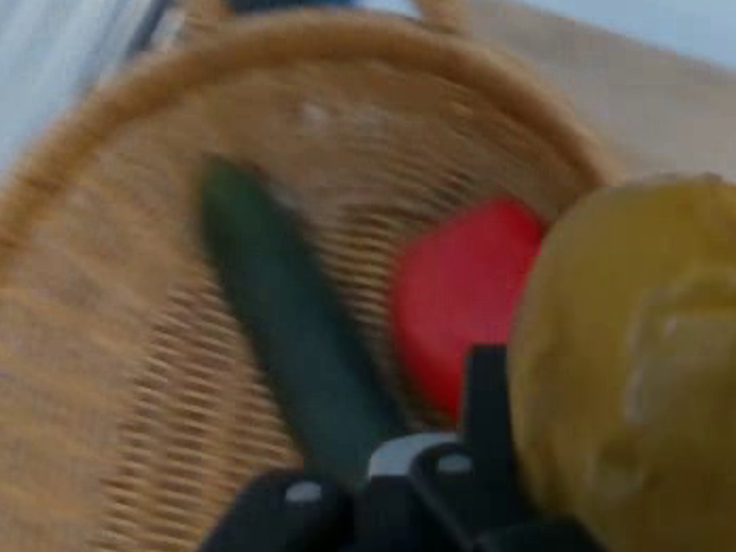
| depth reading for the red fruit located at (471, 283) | 16.2in |
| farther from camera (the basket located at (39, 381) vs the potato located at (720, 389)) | The basket |
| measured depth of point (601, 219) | 6.1in |
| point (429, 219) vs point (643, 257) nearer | Point (643, 257) |
